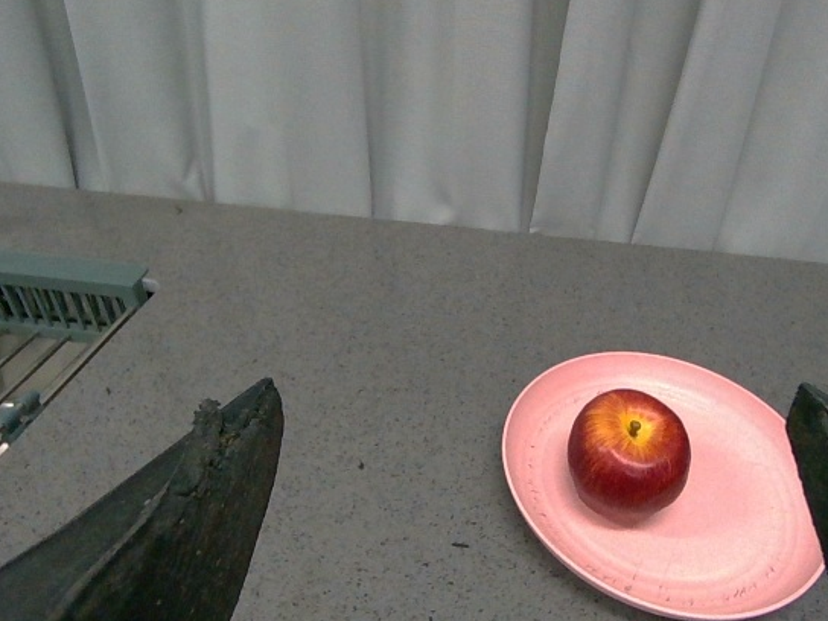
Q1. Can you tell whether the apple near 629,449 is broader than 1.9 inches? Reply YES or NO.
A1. YES.

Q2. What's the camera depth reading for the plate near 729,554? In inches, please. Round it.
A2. Around 15 inches.

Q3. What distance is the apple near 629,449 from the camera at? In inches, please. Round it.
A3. Around 15 inches.

